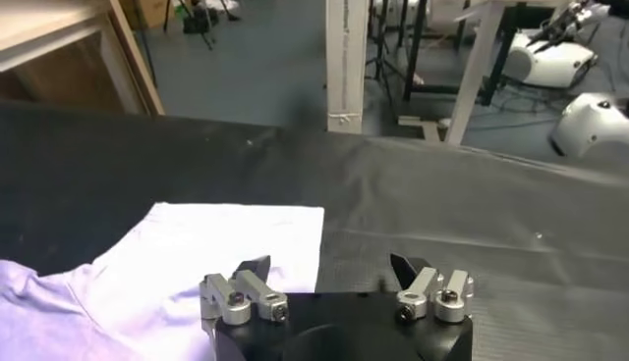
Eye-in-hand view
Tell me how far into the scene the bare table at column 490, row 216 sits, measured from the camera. Looks like 10.9 inches.
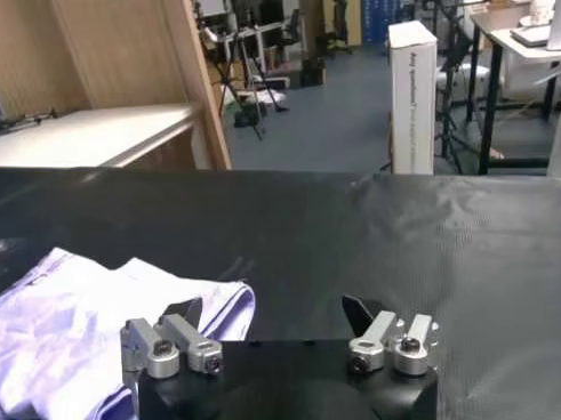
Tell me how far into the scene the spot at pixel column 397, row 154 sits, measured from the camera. Looks like 46.6 inches.
